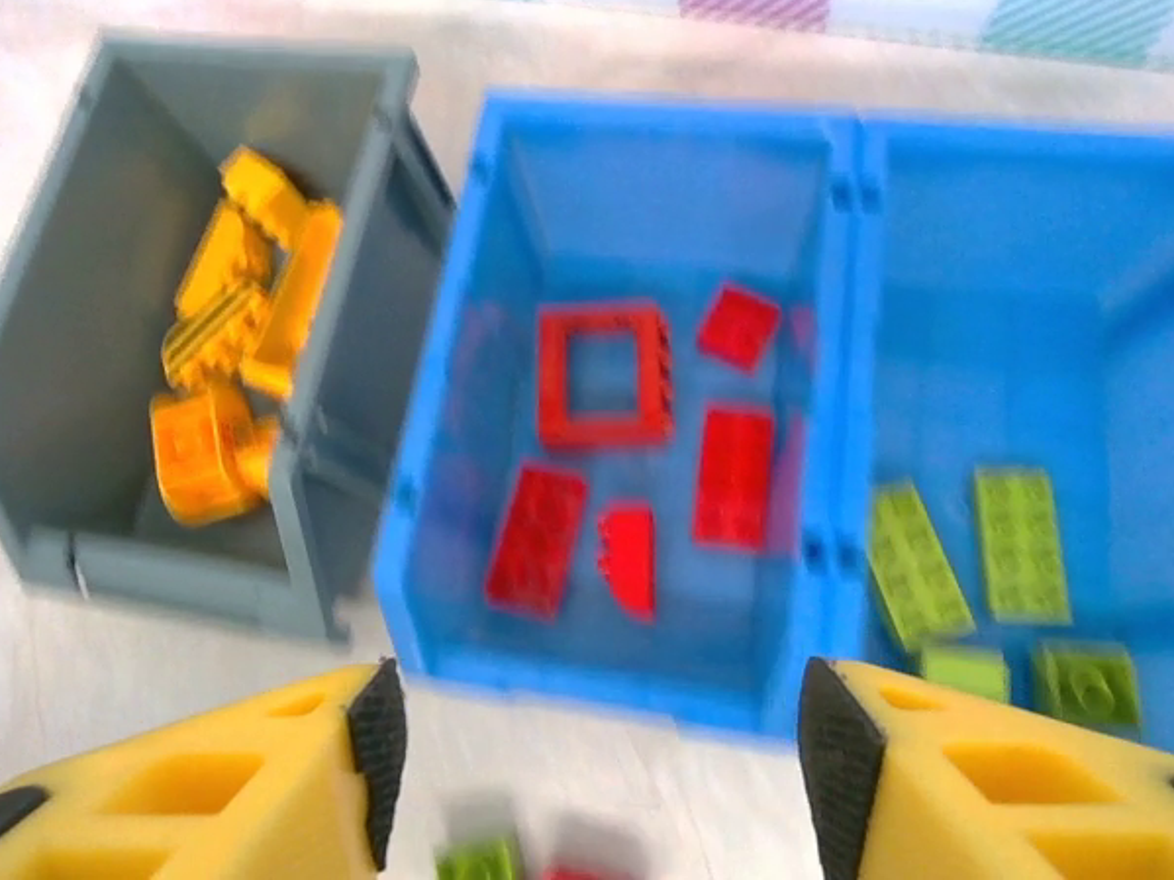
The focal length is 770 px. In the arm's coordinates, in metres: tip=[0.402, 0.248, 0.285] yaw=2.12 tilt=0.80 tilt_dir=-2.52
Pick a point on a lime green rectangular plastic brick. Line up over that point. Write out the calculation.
Lime green rectangular plastic brick: at (1022, 557)
Going straight down, the gripper lands at: (646, 691)
Gap right in the picture ≈ 0.164 m
Gap up in the picture ≈ 0.051 m
Picture right, in the arm's axes = (cos(yaw), sin(yaw)) = (cos(2.12), sin(2.12)) = (-0.522, 0.853)
Picture up, in the arm's axes = (-sin(yaw), cos(yaw)) = (-0.853, -0.522)
Move = gap right × picture right + gap up × picture up = 0.164 × (-0.522, 0.853) + 0.051 × (-0.853, -0.522) = (-0.129, 0.113) m
New position = tip + move = (0.402, 0.248) + (-0.129, 0.113) = (0.273, 0.361) m
Length of the move = √((-0.129)² + 0.113²) = 0.171 m
Lined up before the move (within 0.02 m)? 0.171 ≥ 0.02, so no
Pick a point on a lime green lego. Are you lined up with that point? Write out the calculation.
Lime green lego: at (926, 606)
Going straight down, the gripper lands at: (646, 691)
Gap right in the picture ≈ 0.118 m
Gap up in the picture ≈ 0.031 m
Picture right, in the arm's axes = (cos(yaw), sin(yaw)) = (cos(2.12), sin(2.12)) = (-0.522, 0.853)
Picture up, in the arm's axes = (-sin(yaw), cos(yaw)) = (-0.853, -0.522)
Move = gap right × picture right + gap up × picture up = 0.118 × (-0.522, 0.853) + 0.031 × (-0.853, -0.522) = (-0.088, 0.084) m
New position = tip + move = (0.402, 0.248) + (-0.088, 0.084) = (0.314, 0.332) m
Length of the move = √((-0.088)² + 0.084²) = 0.122 m
Lined up (within 0.02 m)? 0.122 ≥ 0.02, so no
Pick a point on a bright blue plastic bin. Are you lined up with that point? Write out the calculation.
Bright blue plastic bin: at (594, 202)
Going straight down, the gripper lands at: (646, 691)
Gap right in the picture ≈ -0.017 m
Gap up in the picture ≈ 0.219 m
Picture right, in the arm's axes = (cos(yaw), sin(yaw)) = (cos(2.12), sin(2.12)) = (-0.522, 0.853)
Picture up, in the arm's axes = (-sin(yaw), cos(yaw)) = (-0.853, -0.522)
Move = gap right × picture right + gap up × picture up = -0.017 × (-0.522, 0.853) + 0.219 × (-0.853, -0.522) = (-0.178, -0.129) m
New position = tip + move = (0.402, 0.248) + (-0.178, -0.129) = (0.224, 0.119) m
Length of the move = √((-0.178)² + (-0.129)²) = 0.220 m
Lined up (within 0.02 m)? 0.220 ≥ 0.02, so no
